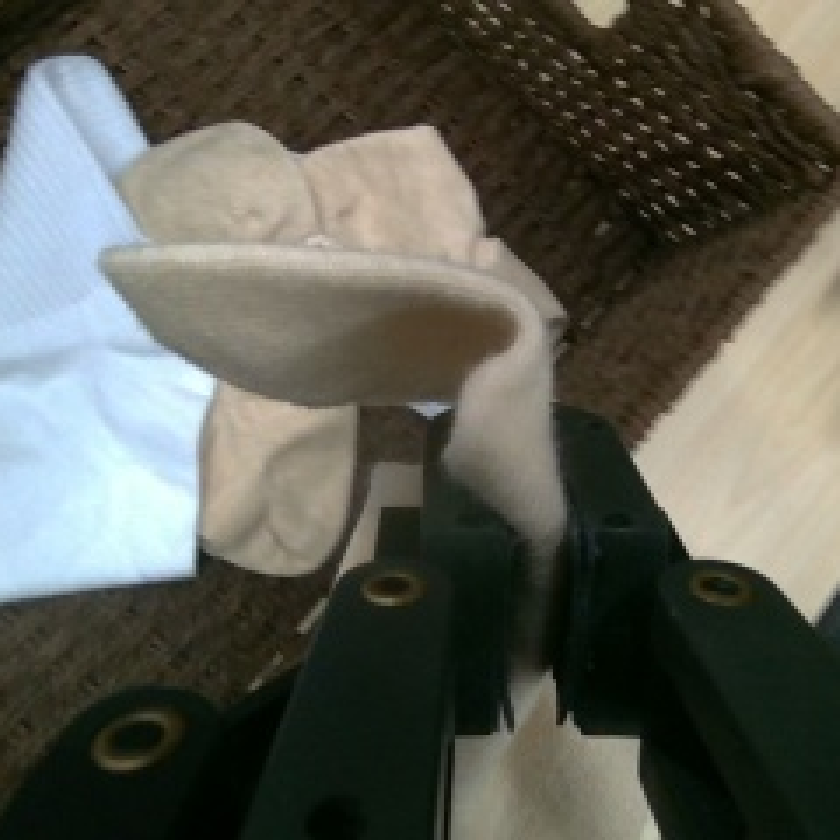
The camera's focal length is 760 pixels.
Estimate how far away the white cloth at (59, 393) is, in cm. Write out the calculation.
Physical size ≈ 19.0 cm
Edge pixels: (40, 595), (92, 62)
Size in the image = √((92 − 40)² + (595 − 62)²) = 536 px
Depth = focal length × physical size ÷ size in the image = 760 × 19.0 ÷ 536 = 26.9 cm
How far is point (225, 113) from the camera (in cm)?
30.0
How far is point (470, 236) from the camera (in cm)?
29.1
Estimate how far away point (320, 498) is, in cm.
29.2
